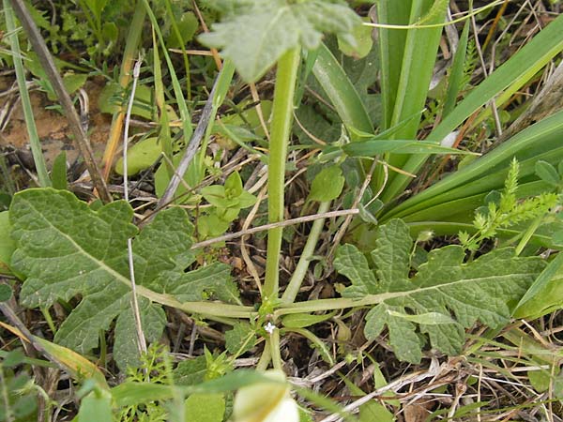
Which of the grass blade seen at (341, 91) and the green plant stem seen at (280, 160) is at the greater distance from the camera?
grass blade
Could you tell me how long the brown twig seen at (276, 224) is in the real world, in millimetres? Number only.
70
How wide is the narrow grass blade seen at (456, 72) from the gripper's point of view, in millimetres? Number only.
6
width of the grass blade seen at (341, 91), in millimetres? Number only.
12
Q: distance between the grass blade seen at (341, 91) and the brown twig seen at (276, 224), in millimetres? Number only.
84
